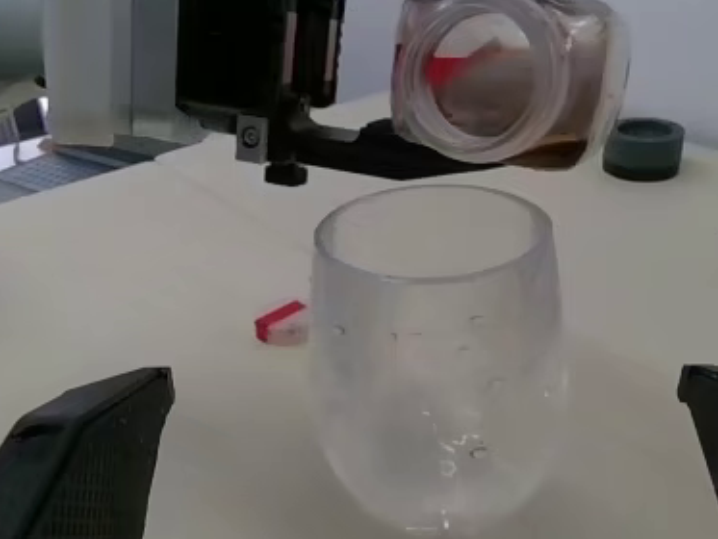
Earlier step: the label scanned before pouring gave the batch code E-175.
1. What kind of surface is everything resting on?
A pale, off-white tabletop
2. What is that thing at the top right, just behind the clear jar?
It is a short, dark greenish-grey round object that looks like a lid or small container.
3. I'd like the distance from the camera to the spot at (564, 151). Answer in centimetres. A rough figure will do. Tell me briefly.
Roughly 20 centimetres from the viewpoint.
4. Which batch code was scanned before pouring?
E-175
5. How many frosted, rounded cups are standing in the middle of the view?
There is one.
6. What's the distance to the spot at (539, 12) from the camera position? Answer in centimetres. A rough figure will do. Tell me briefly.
The depth is 18 centimetres.
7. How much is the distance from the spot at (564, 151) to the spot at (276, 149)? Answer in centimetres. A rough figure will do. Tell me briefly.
I get 8 centimetres.
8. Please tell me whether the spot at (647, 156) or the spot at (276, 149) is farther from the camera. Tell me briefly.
Looks like the spot at (647, 156).
